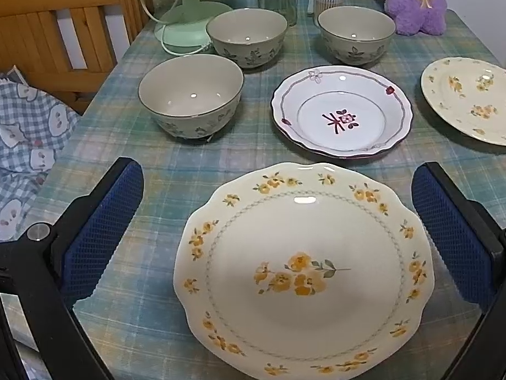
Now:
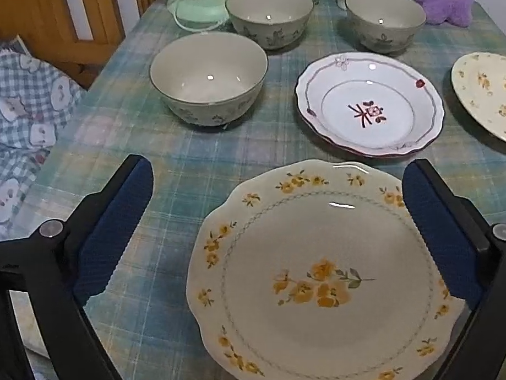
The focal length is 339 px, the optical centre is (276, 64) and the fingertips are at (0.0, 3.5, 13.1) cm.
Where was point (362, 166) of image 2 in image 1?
[332, 166]
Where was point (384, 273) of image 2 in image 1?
[357, 263]
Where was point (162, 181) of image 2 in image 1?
[153, 190]
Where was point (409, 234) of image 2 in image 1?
[380, 226]
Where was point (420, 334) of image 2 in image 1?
[393, 317]
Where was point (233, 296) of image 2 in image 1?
[216, 286]
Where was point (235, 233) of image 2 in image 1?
[217, 230]
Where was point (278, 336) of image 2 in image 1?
[259, 321]
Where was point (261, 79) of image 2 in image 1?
[237, 92]
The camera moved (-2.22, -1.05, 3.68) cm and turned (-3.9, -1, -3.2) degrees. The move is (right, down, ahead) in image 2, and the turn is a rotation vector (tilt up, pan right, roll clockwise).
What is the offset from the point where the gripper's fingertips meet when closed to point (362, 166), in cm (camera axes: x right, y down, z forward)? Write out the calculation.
Same point in image 1: (332, 166)
Lens distortion: too large to triangulate
Estimated depth ≈ 29.2 cm
Right of the camera ≈ 7.8 cm
Down from the camera ≈ 9.2 cm
Offset = (right, down, depth) - fingertips = (7.8, 9.2, 29.2) - (0.0, 3.5, 13.1) = (7.8, 5.7, 16.1) cm
Between the fingers? no
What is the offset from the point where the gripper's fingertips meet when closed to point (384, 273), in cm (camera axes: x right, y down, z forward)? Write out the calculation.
Same point in image 1: (357, 263)
Lens distortion: too large to triangulate
Estimated depth ≈ 23.2 cm
Right of the camera ≈ 8.9 cm
Down from the camera ≈ 17.3 cm
Offset = (right, down, depth) - fingertips = (8.9, 17.3, 23.2) - (0.0, 3.5, 13.1) = (8.9, 13.8, 10.1) cm
Between the fingers? no
